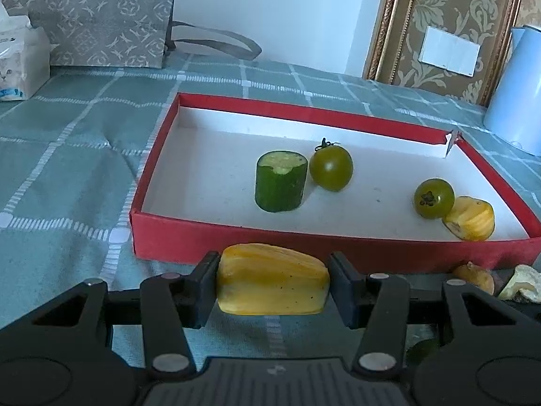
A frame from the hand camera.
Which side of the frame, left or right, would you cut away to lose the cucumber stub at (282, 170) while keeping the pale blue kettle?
Left
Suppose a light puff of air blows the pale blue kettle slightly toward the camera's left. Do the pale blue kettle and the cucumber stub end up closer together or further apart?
Closer together
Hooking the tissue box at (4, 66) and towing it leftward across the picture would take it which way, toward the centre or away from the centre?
Away from the centre
